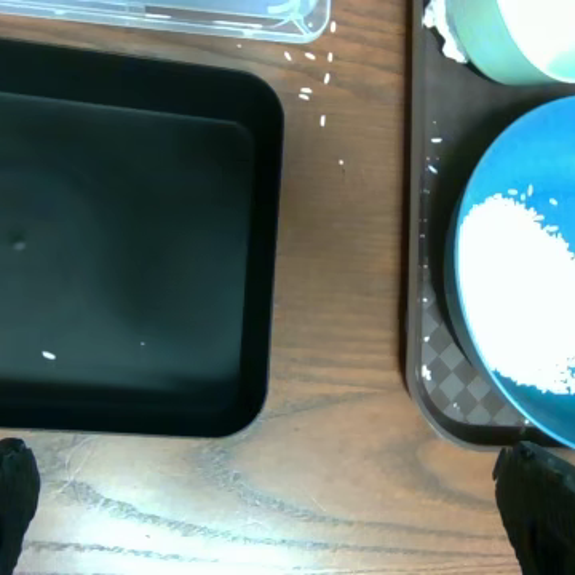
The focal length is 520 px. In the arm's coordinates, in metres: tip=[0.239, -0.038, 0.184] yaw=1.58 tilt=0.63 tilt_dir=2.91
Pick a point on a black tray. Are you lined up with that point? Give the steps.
Black tray: pixel (15, 190)
Where the gripper would land if it went straight down: (203, 404)
Gap right in the picture ≈ -0.104 m
Gap up in the picture ≈ 0.111 m
Picture right, in the arm's axes = (cos(yaw), sin(yaw)) = (cos(1.58), sin(1.58)) = (-0.009, 1.000)
Picture up, in the arm's axes = (-sin(yaw), cos(yaw)) = (-1.000, -0.009)
Move = gap right * picture right + gap up * picture up = -0.104 * (-0.009, 1.000) + 0.111 * (-1.000, -0.009) = (-0.110, -0.105) m
Target = tip + move = (0.239, -0.038) + (-0.110, -0.105) = (0.129, -0.143) m
Length of the move = sqrt((-0.110)^2 + (-0.105)^2) = 0.152 m
Lined up (within 0.02 m)? 0.152 >= 0.02, so no
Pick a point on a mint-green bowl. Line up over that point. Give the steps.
Mint-green bowl: pixel (547, 45)
Where the gripper would land if it went straight down: (203, 404)
Gap right in the picture ≈ 0.215 m
Gap up in the picture ≈ 0.229 m
Picture right, in the arm's axes = (cos(yaw), sin(yaw)) = (cos(1.58), sin(1.58)) = (-0.009, 1.000)
Picture up, in the arm's axes = (-sin(yaw), cos(yaw)) = (-1.000, -0.009)
Move = gap right * picture right + gap up * picture up = 0.215 * (-0.009, 1.000) + 0.229 * (-1.000, -0.009) = (-0.231, 0.213) m
Target = tip + move = (0.239, -0.038) + (-0.231, 0.213) = (0.008, 0.175) m
Length of the move = sqrt((-0.231)^2 + 0.213^2) = 0.314 m
Lined up before moving (within 0.02 m)? 0.314 >= 0.02, so no
